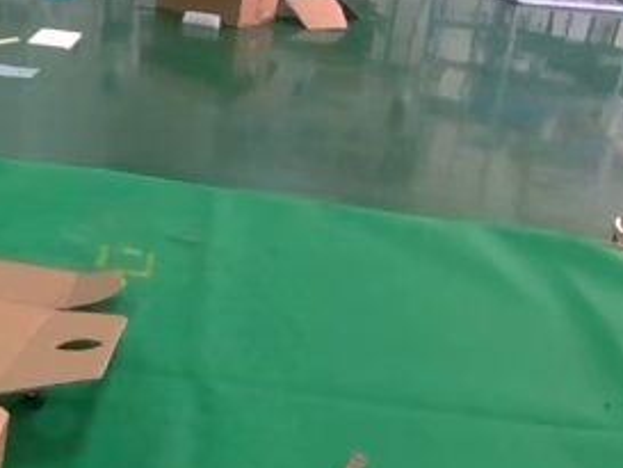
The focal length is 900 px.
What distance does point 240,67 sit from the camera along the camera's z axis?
142.64 inches

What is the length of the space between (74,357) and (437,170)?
8.833 ft

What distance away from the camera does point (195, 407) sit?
479mm

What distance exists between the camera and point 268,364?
52.7 cm

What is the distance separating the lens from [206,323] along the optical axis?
55.6cm

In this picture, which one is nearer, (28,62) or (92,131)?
(92,131)

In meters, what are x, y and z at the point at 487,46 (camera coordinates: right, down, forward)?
(0.801, -0.872, 4.306)

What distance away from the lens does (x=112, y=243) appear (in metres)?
0.628

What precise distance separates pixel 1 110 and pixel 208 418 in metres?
2.617

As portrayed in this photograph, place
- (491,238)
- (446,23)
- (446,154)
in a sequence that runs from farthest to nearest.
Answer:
(446,23) > (446,154) > (491,238)

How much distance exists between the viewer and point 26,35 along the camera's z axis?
3548 millimetres

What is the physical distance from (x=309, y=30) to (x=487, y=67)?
0.816 meters

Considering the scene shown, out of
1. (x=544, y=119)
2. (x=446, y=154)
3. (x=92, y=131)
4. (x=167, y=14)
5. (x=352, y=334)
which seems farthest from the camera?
(x=167, y=14)

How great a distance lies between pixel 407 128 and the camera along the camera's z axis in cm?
336.1

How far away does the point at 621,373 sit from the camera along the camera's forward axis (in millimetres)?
585

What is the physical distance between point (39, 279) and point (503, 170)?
2.727m

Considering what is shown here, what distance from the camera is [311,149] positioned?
9.968 feet

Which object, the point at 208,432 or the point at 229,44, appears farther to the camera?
the point at 229,44

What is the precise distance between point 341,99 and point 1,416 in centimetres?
319.1

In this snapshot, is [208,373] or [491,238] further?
[491,238]

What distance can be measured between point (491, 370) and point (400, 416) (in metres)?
0.083

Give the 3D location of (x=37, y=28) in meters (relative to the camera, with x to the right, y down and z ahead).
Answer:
(-1.149, -0.867, 3.629)

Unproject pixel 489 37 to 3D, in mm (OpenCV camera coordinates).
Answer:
(832, -937, 4415)
